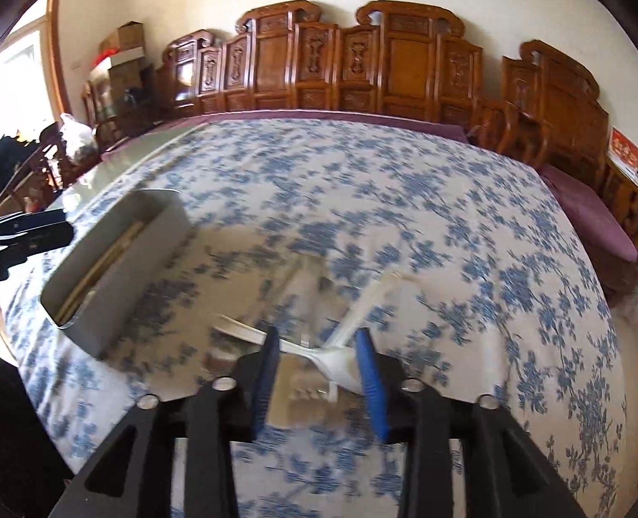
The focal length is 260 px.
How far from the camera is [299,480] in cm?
12.1

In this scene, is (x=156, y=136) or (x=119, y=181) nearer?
(x=119, y=181)

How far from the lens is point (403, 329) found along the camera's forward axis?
0.199 meters

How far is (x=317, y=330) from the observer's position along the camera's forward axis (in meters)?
0.203

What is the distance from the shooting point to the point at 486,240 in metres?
0.275

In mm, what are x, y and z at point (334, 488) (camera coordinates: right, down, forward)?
(10, 144, 116)

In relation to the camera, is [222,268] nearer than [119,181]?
Yes

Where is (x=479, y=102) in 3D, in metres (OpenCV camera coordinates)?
(0.686, -0.684, 0.814)

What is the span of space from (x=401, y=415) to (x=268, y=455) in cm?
12.1

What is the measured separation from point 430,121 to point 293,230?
1.103 metres

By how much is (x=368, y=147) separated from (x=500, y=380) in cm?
44.9

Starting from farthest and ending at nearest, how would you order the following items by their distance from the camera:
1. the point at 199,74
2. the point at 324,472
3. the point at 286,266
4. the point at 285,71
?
the point at 199,74 → the point at 285,71 → the point at 286,266 → the point at 324,472

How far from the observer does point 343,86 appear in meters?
1.076

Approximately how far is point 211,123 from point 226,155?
357 mm

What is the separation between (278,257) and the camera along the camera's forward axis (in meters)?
0.263

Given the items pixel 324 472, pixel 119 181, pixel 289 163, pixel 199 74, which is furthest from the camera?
pixel 199 74

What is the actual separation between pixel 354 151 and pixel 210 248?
31.9 centimetres

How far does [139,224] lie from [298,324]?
0.958 ft

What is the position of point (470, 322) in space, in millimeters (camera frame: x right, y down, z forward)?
(135, 55, 198)

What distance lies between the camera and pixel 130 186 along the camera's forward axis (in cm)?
44.0

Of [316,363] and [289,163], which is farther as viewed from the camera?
[289,163]

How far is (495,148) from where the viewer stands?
0.605 metres

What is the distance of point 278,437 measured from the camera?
14.3cm
